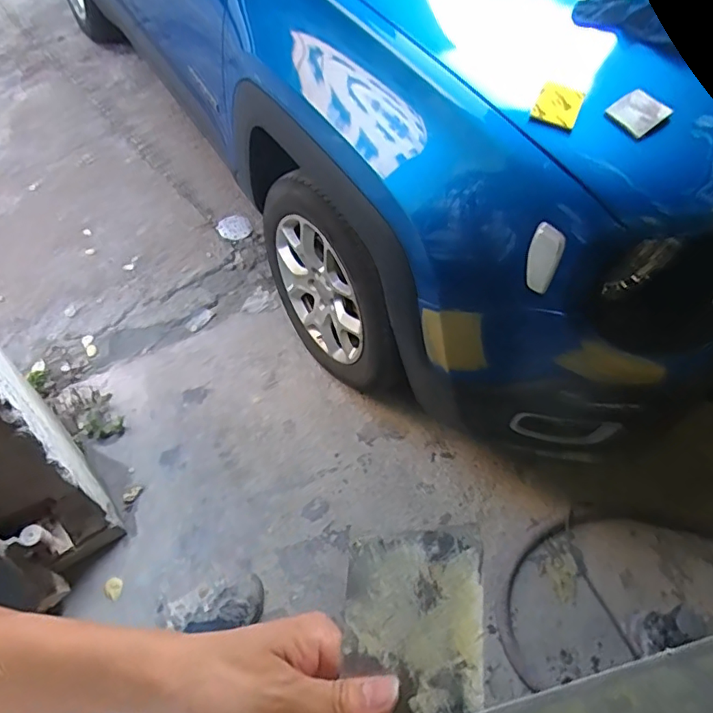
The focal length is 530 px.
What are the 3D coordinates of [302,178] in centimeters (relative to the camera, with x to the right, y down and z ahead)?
(-14.4, -47.8, 143.2)

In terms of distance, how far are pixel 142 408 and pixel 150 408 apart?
0.079 feet

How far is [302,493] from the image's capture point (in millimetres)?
1515

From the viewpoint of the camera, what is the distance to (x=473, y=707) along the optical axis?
27.0cm

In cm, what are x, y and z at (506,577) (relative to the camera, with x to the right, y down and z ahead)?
(40.1, 59.4, 142.9)

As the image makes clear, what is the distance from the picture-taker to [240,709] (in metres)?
0.257

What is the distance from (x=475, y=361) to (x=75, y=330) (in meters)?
1.438

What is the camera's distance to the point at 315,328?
5.595 ft

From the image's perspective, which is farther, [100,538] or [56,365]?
[56,365]

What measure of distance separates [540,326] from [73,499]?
1.032 m

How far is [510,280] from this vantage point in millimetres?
1022

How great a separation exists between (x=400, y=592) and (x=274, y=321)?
1.646 meters

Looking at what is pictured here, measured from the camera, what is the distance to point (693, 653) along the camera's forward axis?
28.3cm

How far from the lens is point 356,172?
187.0 centimetres

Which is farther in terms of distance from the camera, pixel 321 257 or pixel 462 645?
pixel 321 257

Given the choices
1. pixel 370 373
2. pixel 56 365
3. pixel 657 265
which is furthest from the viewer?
pixel 56 365

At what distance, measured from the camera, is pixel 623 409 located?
1.176 metres

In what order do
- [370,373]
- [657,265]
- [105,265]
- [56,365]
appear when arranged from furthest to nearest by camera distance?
[105,265], [56,365], [370,373], [657,265]

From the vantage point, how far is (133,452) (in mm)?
1554

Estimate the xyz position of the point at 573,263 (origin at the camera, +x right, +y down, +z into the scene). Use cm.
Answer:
(38.6, -16.6, 94.5)

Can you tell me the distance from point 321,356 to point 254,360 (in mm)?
238

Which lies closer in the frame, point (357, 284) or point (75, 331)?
point (357, 284)

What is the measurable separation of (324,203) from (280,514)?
2.805 ft
